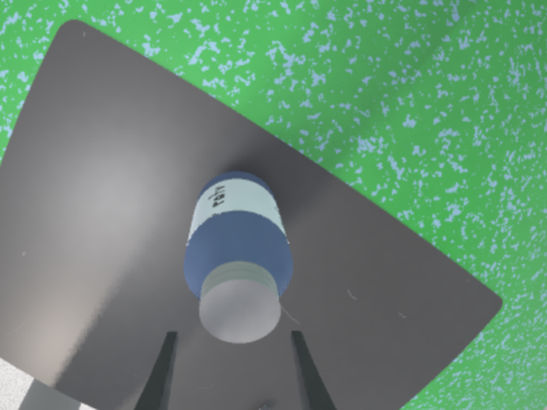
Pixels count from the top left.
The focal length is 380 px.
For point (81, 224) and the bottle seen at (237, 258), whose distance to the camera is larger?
Point (81, 224)

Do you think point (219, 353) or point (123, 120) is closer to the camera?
Point (123, 120)

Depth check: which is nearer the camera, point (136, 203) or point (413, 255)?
Point (136, 203)

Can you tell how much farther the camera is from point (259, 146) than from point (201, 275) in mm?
69 mm

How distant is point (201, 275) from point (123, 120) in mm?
110 mm

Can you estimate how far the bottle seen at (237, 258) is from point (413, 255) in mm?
160 mm

